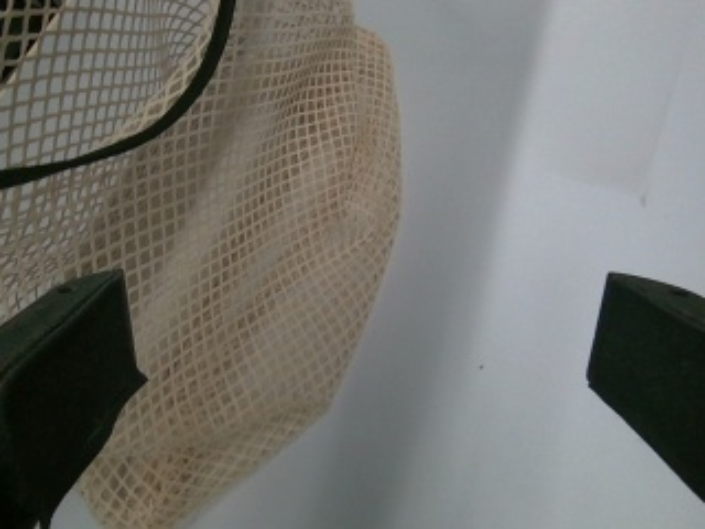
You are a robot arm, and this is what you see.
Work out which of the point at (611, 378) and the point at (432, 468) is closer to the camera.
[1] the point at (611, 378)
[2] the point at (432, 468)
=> [1] the point at (611, 378)
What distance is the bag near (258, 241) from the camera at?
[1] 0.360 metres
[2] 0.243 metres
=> [2] 0.243 metres
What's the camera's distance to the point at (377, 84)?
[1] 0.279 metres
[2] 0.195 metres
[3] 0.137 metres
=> [1] 0.279 metres
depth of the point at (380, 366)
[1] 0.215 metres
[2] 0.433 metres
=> [1] 0.215 metres
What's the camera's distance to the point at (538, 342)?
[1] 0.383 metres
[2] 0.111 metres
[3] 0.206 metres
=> [3] 0.206 metres
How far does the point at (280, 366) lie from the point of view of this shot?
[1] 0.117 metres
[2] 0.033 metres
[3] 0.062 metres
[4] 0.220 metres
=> [4] 0.220 metres
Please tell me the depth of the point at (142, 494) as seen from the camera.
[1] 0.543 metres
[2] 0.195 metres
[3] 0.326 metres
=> [2] 0.195 metres
